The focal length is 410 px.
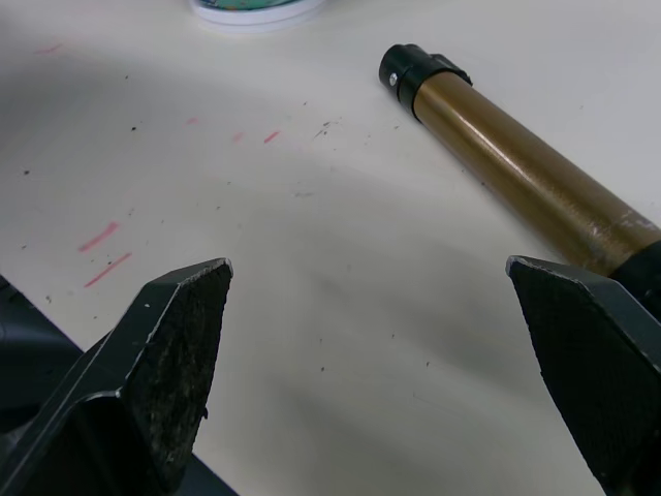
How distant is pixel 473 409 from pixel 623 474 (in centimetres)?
5.2

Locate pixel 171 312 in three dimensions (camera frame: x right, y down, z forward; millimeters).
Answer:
(-27, 12, 68)

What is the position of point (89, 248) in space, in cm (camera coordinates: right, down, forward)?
(-11.1, 0.3, 18.3)

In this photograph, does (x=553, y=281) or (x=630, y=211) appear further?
(x=630, y=211)

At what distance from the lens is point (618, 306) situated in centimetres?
6.8

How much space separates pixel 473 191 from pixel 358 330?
0.08m

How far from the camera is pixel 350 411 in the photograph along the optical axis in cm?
12.4

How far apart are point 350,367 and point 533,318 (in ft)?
0.21

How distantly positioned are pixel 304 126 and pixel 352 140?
2.9 centimetres

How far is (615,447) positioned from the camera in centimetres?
6.4

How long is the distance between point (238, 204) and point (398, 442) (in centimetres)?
12.2

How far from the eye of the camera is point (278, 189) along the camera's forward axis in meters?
0.19

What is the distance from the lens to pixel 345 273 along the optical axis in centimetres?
15.6

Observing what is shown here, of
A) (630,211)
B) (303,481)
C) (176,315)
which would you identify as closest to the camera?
(176,315)

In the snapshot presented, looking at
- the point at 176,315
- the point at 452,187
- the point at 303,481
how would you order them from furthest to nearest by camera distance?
the point at 452,187, the point at 303,481, the point at 176,315

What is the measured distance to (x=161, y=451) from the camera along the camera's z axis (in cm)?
6.3

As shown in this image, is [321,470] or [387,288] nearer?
[321,470]

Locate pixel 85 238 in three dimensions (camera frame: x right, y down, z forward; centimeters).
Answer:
(-11.5, -0.2, 18.6)

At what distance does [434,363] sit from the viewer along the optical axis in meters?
0.13

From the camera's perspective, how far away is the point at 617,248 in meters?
0.13

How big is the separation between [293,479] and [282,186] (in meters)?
0.12

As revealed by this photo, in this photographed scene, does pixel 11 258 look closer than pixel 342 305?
No

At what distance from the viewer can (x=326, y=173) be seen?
19.3cm
